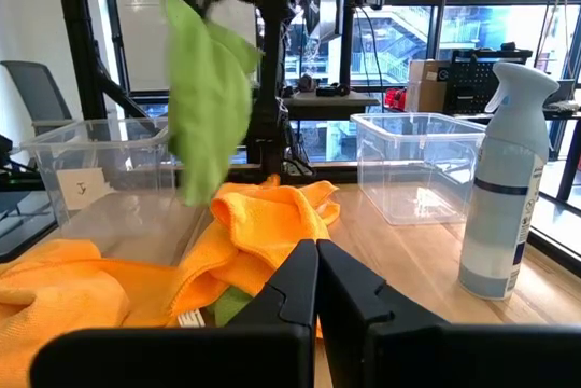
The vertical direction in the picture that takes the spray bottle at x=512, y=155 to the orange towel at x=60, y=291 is down.
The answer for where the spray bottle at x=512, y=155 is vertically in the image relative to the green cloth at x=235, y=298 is up.
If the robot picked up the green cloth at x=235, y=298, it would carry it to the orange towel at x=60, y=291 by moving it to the left in the frame.
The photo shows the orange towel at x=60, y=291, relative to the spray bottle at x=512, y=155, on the left.
